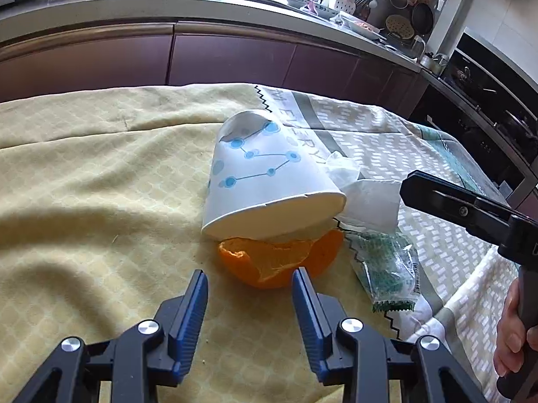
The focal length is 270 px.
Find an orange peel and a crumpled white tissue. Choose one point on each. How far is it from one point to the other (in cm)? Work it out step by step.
Orange peel: pixel (281, 262), depth: about 14.8 cm
Crumpled white tissue: pixel (369, 201), depth: about 17.3 cm
Difference across the image: about 7.4 cm
Depth difference = 17.3 - 14.8 = 2.5 cm
Straight-line distance = sqrt(difference across the image^2 + depth difference^2) = sqrt(7.4^2 + 2.5^2) = 7.8 cm
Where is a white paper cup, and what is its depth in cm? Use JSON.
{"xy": [268, 183], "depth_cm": 14.9}
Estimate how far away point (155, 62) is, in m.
0.443
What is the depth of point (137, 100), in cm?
24.2
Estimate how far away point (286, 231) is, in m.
0.159
